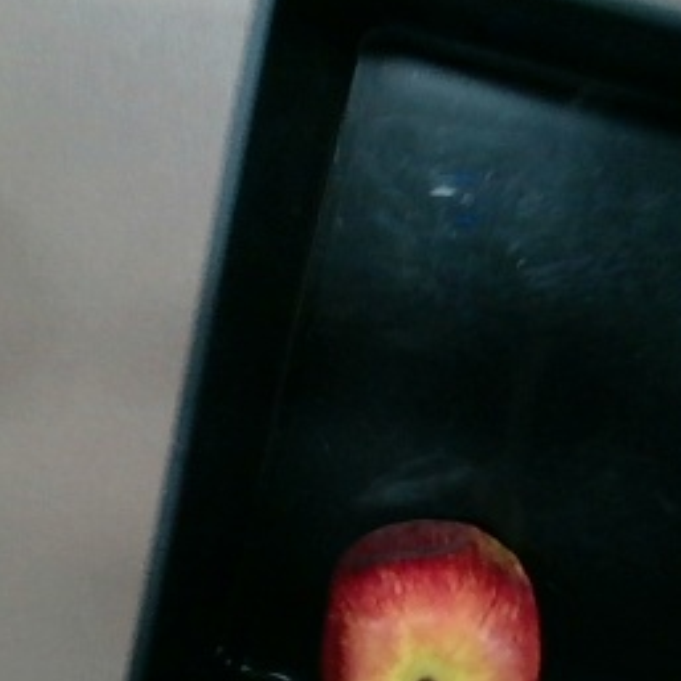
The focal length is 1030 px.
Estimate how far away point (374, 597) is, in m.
0.291
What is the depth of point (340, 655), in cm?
29.7
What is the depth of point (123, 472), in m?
0.348
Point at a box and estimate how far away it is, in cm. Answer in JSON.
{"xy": [200, 502], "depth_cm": 26.9}
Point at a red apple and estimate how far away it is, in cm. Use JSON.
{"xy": [430, 639], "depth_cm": 28.6}
